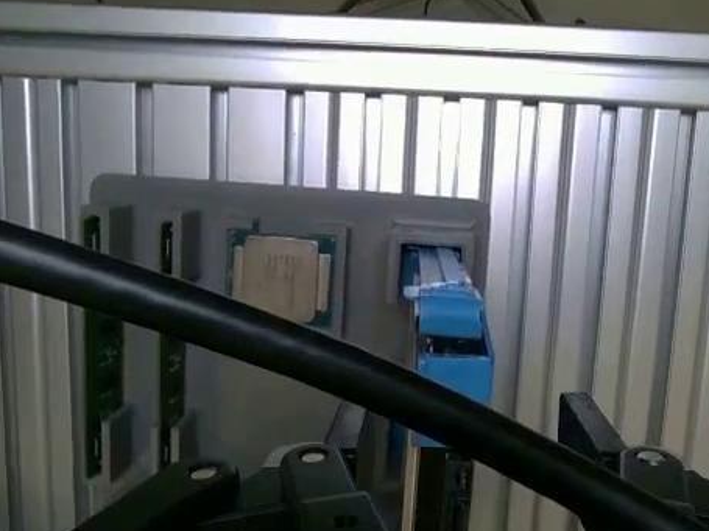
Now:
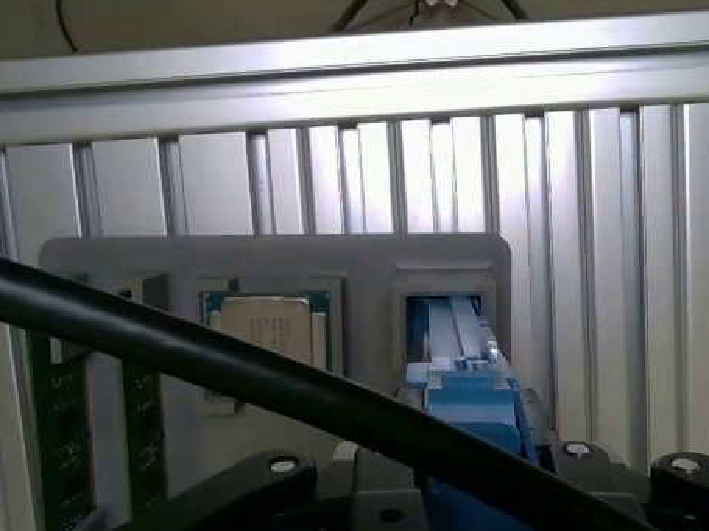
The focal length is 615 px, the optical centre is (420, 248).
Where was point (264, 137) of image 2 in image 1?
[301, 96]
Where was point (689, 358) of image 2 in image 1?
[635, 320]
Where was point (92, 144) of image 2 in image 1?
[153, 85]
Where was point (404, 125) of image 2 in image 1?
[421, 99]
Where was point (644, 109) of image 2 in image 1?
[622, 109]
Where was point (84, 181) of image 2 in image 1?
[142, 117]
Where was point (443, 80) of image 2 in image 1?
[457, 65]
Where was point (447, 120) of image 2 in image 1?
[457, 100]
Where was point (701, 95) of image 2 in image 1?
[671, 103]
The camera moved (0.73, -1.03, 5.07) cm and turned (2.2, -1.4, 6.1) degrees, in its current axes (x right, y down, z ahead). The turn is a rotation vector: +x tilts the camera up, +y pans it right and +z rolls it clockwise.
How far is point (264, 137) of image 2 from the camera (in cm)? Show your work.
In image 1: (301, 96)
Lens distortion: small
Without the rotation = (301, 96) rotated by (-2.2, 1.4, -6.1) degrees = (303, 134)
Parallax in x = 303 − 264 = 39 px
Pixels from centre = 303 − 420 = -117 px
Depth = (focal length × move right − pixels from centre × move ahead) ÷ parallax = (615 × 0.73 − (-117) × 5.07) ÷ 39 = (448.95 − (-593.19)) ÷ 39 = 1042.14 ÷ 39 = 26.7 cm
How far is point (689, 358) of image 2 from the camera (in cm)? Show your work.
In image 1: (635, 320)
Lens distortion: small
Without the rotation = (635, 320) rotated by (-2.2, 1.4, -6.1) degrees = (661, 320)
Parallax in y = 320 − 358 = -38 px
Pixels from centre = 320 − 248 = 72 px
Depth = (focal length × move down − pixels from centre × move ahead) ÷ parallax = (615 × (-1.03) − 72 × 5.07) ÷ (-38) = (-633.45 − 365.04) ÷ (-38) = -998.49 ÷ (-38) = 26.3 cm
